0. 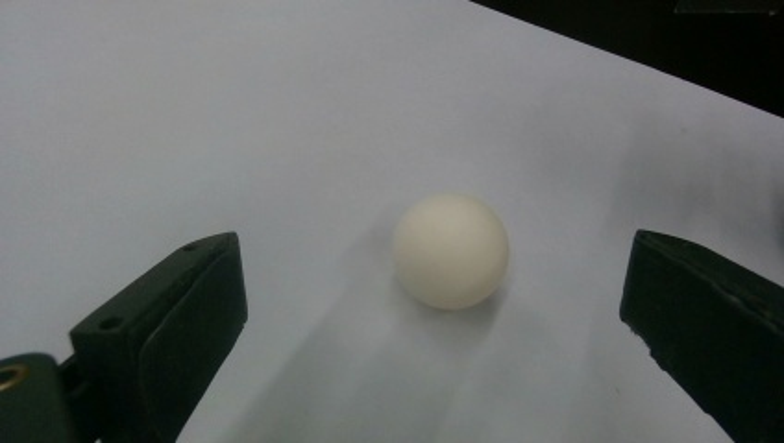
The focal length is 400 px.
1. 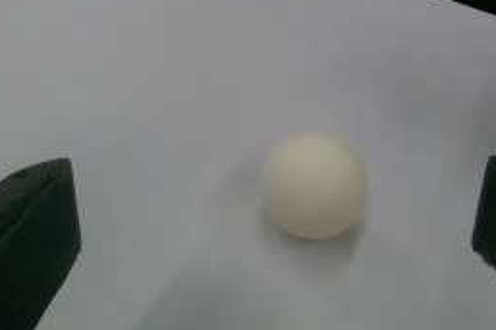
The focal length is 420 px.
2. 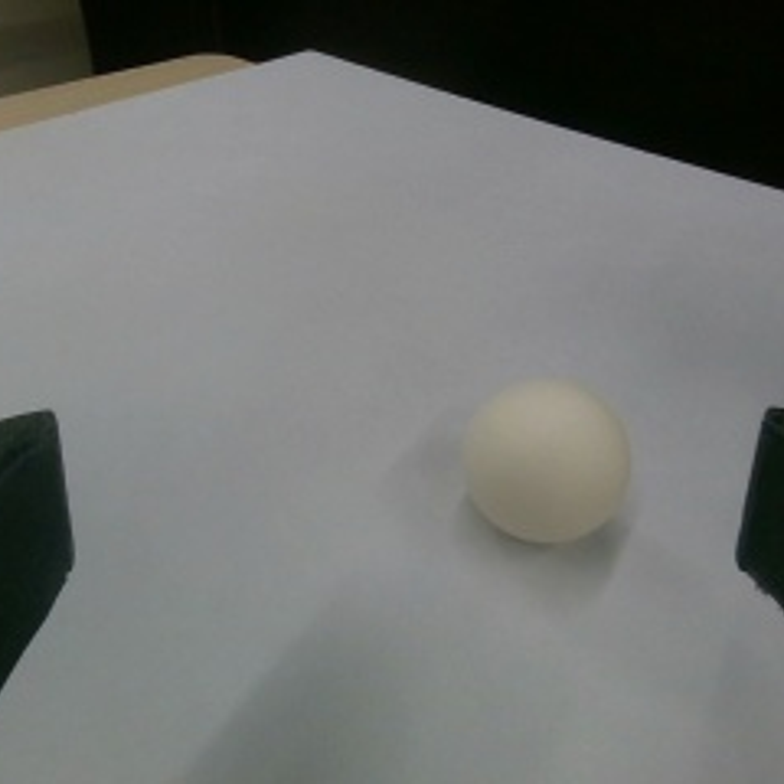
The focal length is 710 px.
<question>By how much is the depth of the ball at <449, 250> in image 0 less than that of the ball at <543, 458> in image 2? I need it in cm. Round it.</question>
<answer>4</answer>
